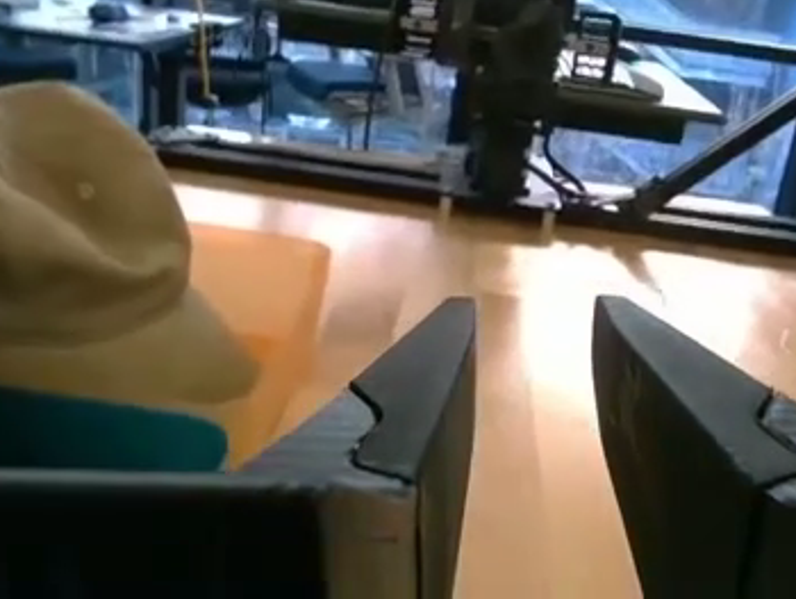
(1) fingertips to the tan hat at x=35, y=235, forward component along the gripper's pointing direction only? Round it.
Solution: Estimated 18 centimetres.
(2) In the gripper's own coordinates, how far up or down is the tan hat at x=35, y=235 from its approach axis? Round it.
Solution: You'd move 6 centimetres down.
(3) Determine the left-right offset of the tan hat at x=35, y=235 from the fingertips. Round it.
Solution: Just about 18 centimetres left.
